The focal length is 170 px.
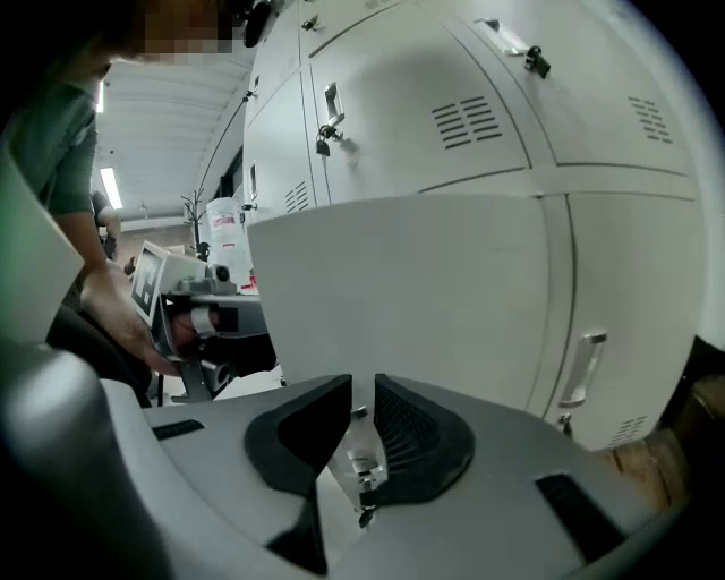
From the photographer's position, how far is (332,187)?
0.241 metres

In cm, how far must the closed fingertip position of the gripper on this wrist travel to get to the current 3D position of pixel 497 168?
23.5

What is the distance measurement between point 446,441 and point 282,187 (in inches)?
16.38

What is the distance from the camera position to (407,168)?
0.591 ft

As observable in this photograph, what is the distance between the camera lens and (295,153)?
0.265 meters

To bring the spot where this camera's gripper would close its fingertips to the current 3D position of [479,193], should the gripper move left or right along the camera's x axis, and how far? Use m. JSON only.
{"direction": "right", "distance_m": 0.130}

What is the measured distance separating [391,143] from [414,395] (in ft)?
0.866

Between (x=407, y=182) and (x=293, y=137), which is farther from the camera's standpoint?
(x=293, y=137)

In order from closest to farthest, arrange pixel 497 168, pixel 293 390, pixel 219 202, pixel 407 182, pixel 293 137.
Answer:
pixel 293 390
pixel 497 168
pixel 407 182
pixel 293 137
pixel 219 202

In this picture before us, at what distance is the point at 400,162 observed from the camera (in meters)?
0.182

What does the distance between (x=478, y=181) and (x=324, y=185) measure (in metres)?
0.218

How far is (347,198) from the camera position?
23.4 centimetres

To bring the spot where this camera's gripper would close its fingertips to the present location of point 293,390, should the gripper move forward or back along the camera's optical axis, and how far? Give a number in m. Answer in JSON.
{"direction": "back", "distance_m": 0.029}

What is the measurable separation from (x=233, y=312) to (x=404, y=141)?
0.257 metres

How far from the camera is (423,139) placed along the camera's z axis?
160 millimetres

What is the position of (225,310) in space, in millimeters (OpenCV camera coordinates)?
(-101, 14, 105)

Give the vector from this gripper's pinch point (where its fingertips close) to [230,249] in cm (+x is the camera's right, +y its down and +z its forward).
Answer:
(-109.6, -39.7, 108.1)

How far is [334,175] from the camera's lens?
233 mm

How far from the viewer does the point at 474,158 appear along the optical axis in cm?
13.9

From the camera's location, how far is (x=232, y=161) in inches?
75.32

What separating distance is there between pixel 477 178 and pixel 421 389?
205 mm

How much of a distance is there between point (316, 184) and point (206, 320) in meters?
0.253

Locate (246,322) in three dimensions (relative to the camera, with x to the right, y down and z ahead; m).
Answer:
(-0.086, 0.023, 0.110)

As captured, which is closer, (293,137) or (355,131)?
(355,131)

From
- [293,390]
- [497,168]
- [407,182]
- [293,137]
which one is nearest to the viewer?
[293,390]

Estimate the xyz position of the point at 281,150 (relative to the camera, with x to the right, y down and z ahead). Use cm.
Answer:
(-17.6, -30.1, 28.3)

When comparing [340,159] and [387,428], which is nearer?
[387,428]
